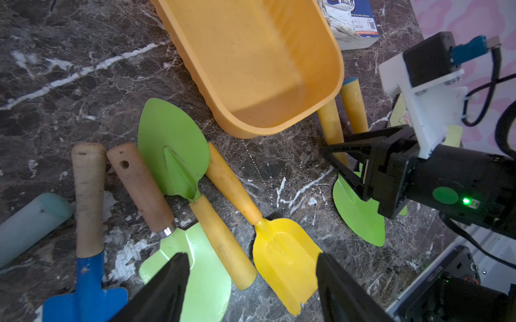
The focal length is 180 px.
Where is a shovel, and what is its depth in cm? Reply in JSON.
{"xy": [285, 251], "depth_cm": 21.7}
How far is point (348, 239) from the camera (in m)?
0.260
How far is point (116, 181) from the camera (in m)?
0.179
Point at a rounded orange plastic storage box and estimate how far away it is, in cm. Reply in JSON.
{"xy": [258, 50], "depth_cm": 24.6}
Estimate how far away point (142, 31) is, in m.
0.206
